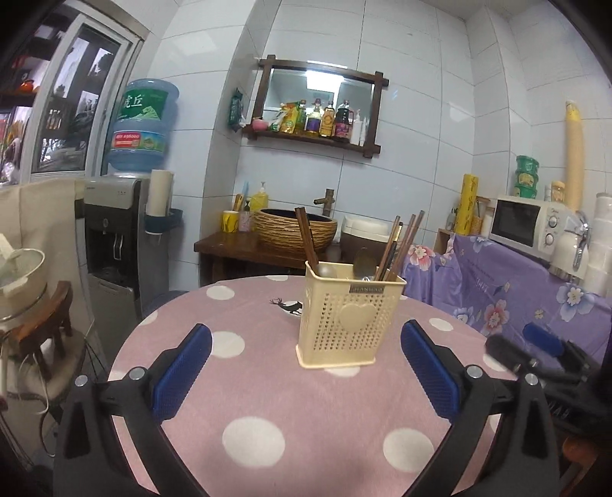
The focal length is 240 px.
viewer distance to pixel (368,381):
31.3 cm
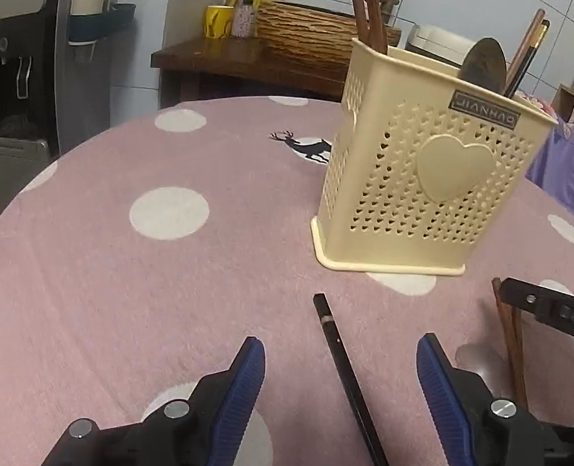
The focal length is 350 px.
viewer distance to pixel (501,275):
27.7 cm
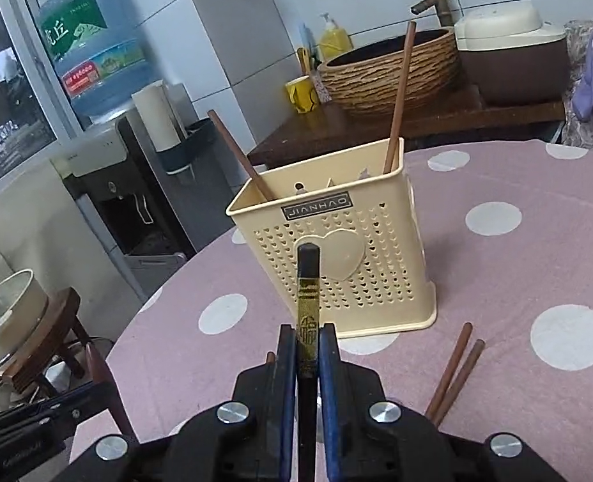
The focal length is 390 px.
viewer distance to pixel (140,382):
41.2 cm
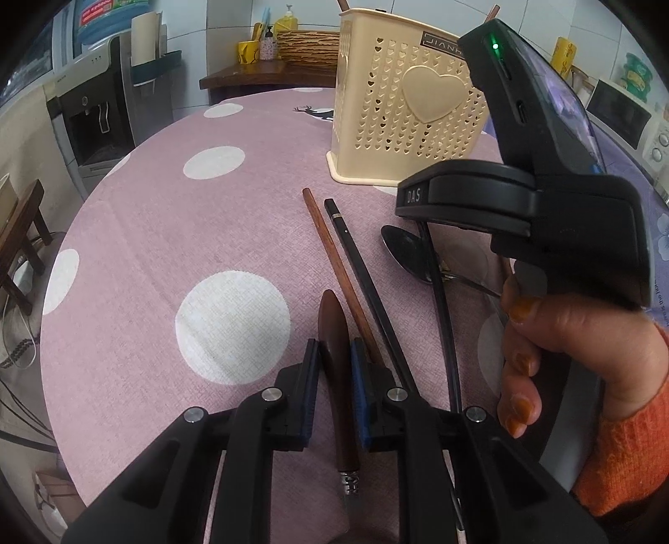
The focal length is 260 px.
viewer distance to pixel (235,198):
19.0 cm
